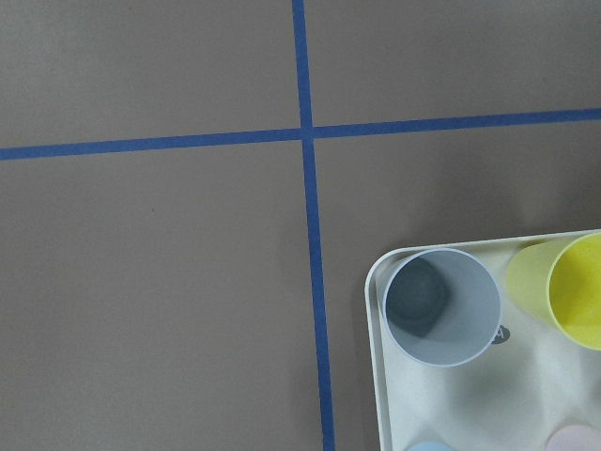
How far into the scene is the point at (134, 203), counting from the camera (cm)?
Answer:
About 36.5 cm.
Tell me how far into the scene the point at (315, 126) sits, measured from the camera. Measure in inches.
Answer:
About 14.5 in.
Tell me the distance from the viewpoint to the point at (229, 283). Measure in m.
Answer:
About 0.363 m.
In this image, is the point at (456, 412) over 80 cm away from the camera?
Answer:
Nope.
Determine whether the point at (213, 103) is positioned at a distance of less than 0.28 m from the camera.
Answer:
Nope.
